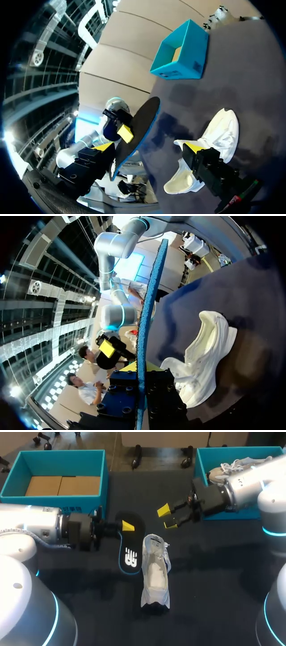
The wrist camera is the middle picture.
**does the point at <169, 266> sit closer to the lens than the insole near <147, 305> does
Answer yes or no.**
No.

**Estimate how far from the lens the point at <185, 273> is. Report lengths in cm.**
Somewhere near 212.4 centimetres.

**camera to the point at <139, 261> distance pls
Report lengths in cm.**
Roughly 158.9 centimetres.

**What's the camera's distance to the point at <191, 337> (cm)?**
36.3 centimetres from the camera.

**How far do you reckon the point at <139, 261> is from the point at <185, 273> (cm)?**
Close to 135.5 centimetres.

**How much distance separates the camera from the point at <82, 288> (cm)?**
Approximately 490.0 centimetres.

